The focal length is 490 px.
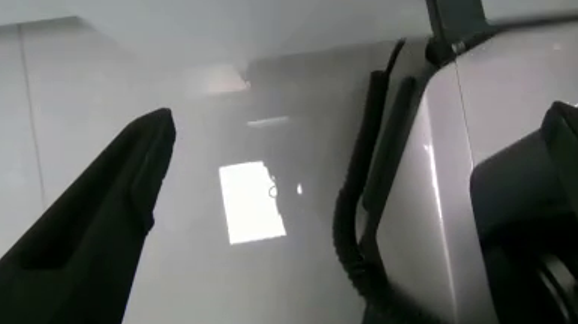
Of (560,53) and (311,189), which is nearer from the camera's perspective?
(560,53)

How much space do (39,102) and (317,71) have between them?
32.1cm

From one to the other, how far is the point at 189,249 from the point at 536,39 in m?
0.43

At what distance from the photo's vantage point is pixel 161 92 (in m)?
0.58

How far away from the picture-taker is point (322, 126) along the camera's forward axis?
1.909 feet

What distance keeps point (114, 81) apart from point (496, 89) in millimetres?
423

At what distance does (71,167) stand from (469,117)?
459 mm

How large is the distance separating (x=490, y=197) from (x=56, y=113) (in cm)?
48.4

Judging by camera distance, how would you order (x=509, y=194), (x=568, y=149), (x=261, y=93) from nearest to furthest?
(x=568, y=149) < (x=509, y=194) < (x=261, y=93)

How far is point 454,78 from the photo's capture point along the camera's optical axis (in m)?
0.36

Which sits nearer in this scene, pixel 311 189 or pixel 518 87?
pixel 518 87

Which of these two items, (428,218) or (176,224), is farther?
(176,224)

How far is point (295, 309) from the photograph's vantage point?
2.008ft

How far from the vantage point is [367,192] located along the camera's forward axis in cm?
40.1

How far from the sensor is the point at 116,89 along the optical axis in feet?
1.92

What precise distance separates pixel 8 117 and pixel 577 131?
615 millimetres

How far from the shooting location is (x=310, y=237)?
0.60 m

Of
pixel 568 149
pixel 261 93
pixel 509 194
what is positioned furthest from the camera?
pixel 261 93

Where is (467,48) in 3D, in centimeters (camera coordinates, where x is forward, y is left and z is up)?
(36.4, -13.7, 8.7)

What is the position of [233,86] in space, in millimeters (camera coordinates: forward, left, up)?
(583, 64, 89)

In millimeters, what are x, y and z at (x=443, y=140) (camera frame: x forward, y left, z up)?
(358, -116, 16)

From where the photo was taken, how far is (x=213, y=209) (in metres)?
0.59

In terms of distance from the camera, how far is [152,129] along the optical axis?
124 mm
